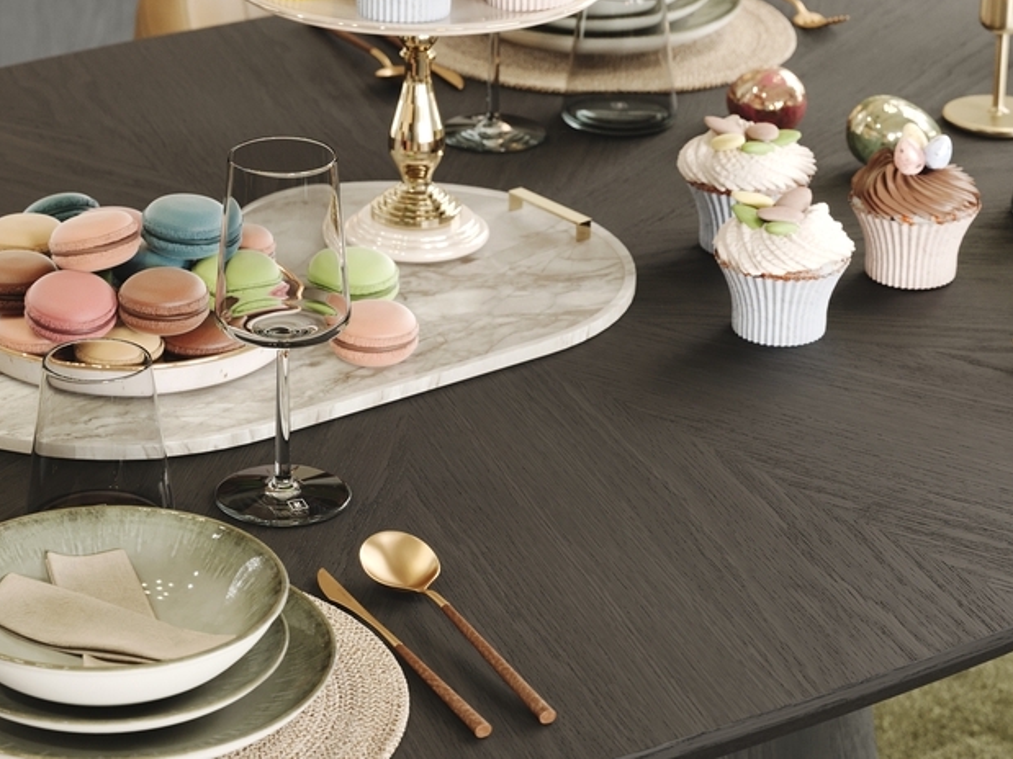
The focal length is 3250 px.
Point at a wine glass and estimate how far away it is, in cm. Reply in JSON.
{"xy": [283, 309], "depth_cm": 196.7}
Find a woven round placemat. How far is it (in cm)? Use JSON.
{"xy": [637, 71], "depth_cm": 272.7}
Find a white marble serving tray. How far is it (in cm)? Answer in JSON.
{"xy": [447, 308], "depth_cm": 229.7}
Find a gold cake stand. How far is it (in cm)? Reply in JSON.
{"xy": [416, 113], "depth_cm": 237.3}
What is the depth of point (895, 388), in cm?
217.5
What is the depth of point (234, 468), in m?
2.08
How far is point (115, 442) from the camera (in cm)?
186.4
